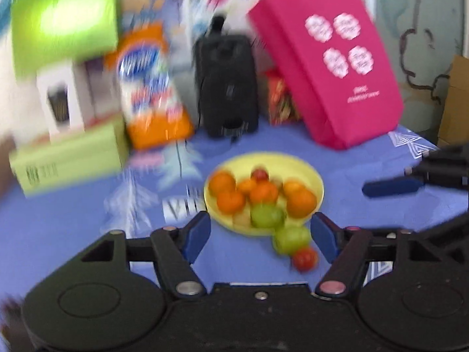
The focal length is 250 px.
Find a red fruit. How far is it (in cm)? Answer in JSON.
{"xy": [304, 259], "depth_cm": 24.3}
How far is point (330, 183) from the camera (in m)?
0.40
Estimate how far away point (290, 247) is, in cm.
26.3
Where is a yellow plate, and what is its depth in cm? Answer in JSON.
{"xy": [280, 166], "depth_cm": 43.5}
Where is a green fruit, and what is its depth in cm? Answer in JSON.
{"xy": [264, 215], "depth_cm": 30.4}
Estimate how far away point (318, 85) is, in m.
0.46
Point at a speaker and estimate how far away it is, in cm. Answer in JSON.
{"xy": [226, 69], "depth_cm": 47.0}
